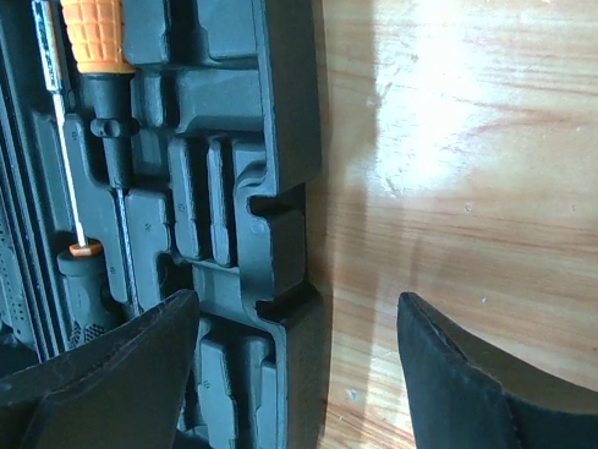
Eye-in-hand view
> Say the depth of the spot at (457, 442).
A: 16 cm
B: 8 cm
B
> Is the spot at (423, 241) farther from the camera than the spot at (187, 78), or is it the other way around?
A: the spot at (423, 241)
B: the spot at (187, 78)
B
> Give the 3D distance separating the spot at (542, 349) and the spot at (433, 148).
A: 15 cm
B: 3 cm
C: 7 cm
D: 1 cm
C
